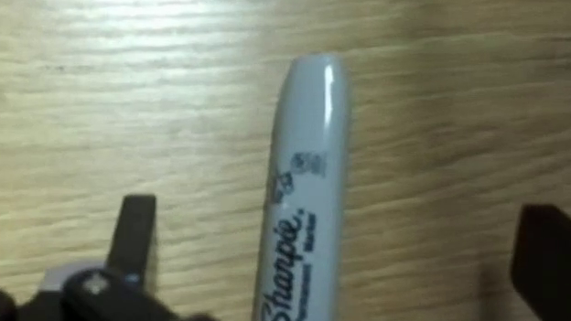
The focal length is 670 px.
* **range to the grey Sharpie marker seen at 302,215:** 16 centimetres.
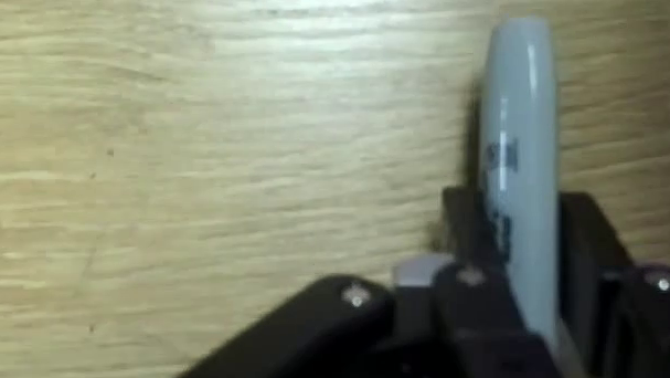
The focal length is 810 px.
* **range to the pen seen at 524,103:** 16 centimetres.
